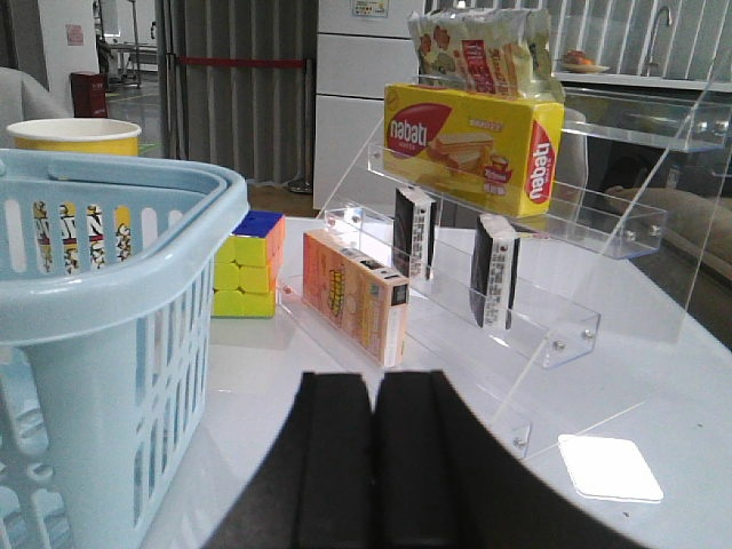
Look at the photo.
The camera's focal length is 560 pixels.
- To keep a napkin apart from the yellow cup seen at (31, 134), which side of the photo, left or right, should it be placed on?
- right
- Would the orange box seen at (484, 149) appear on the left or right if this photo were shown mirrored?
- left
